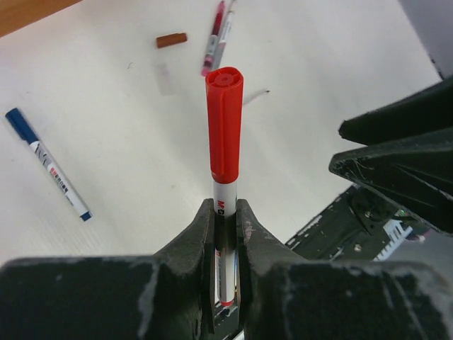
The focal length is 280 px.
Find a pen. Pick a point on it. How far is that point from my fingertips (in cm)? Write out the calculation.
Where the fingertips would meet: pixel (226, 205), depth ≈ 14.9 cm
Pen: pixel (15, 117), depth ≈ 28.5 cm
Ahead = object depth - fingertip depth = 28.5 - 14.9 = 13.6 cm
Right of the fingertips ≈ -22.3 cm
Down from the fingertips ≈ -7.4 cm
Distance = √(ahead² + right² + down²) = √(13.6² + (-22.3)² + (-7.4)²) = 27.1 cm
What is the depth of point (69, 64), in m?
0.317
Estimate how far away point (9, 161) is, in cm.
28.7
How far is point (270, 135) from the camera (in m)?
0.393
